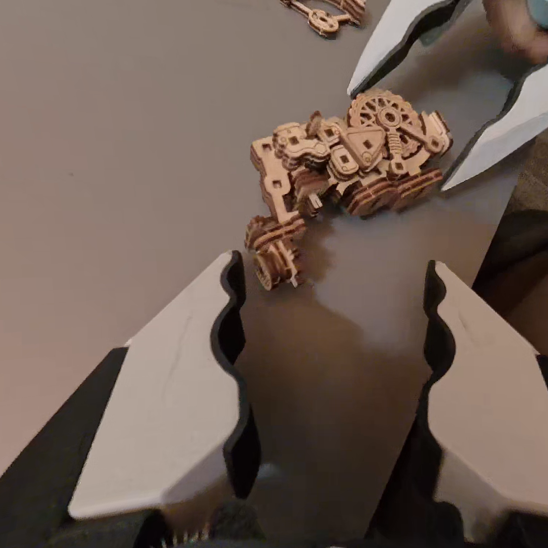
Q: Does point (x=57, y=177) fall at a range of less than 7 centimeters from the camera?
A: No
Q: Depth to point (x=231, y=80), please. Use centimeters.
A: 20 centimeters
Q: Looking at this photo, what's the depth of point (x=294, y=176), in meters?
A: 0.15 meters
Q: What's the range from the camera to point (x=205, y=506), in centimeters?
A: 7 centimeters
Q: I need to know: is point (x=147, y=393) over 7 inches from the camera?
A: No
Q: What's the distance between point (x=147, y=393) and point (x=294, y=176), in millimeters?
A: 97 millimeters
